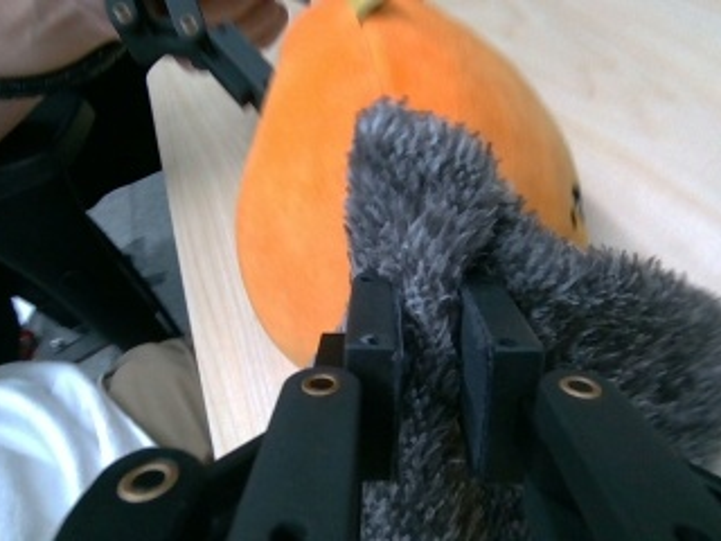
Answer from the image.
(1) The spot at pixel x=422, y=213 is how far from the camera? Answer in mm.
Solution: 90 mm.
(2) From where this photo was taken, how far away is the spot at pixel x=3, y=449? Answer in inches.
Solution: 11.1 in.
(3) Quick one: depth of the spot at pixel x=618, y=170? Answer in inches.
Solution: 8.3 in.
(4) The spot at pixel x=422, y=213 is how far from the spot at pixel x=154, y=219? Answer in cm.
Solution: 164.1 cm.
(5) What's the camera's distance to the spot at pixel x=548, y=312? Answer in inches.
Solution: 3.7 in.
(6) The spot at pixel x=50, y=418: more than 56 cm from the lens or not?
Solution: Nope.
